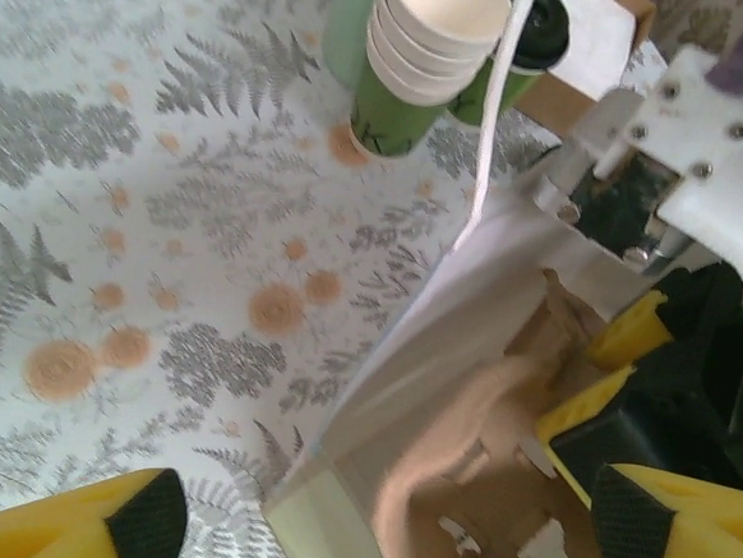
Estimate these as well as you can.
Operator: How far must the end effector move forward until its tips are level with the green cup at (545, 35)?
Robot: 38.2 cm.
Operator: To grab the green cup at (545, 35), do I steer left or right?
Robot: Right.
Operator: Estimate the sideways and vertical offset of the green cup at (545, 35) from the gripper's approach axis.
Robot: 13.1 cm to the right and 9.6 cm up.
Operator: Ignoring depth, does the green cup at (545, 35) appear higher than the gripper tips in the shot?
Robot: Yes.
